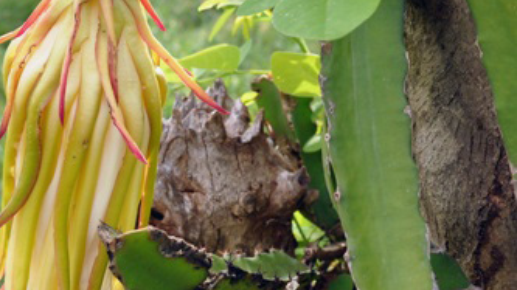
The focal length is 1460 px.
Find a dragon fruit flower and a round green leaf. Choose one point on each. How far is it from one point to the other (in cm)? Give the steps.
Dragon fruit flower: pixel (104, 93), depth: about 61.5 cm
Round green leaf: pixel (325, 11), depth: about 56.0 cm
Difference across the image: about 9.4 cm
Depth difference = 61.5 - 56.0 = 5.5 cm
Total distance = sqrt(difference across the image^2 + depth difference^2) = sqrt(9.4^2 + 5.5^2) = 10.9 cm
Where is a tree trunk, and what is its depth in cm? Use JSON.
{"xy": [256, 219], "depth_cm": 76.5}
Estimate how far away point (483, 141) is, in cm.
64.2
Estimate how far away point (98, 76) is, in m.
0.618
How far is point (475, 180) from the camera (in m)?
0.647
